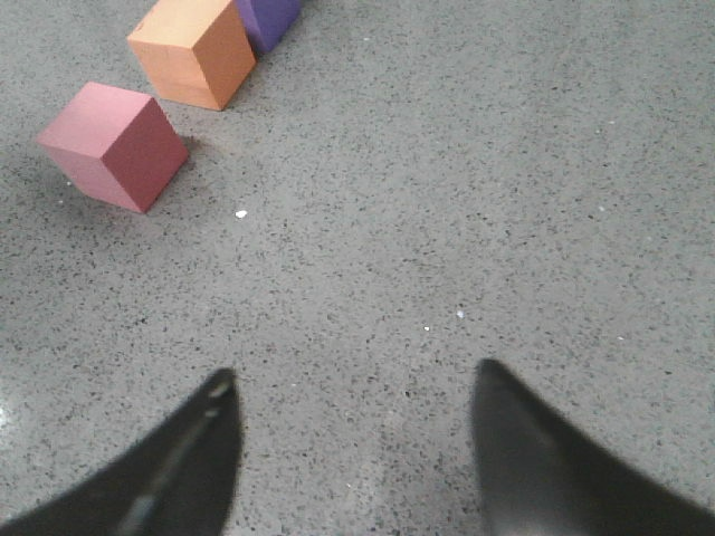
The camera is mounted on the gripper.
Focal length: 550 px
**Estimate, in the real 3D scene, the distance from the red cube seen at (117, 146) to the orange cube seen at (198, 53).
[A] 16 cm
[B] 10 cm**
B

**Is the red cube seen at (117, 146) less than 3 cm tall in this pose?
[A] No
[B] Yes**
A

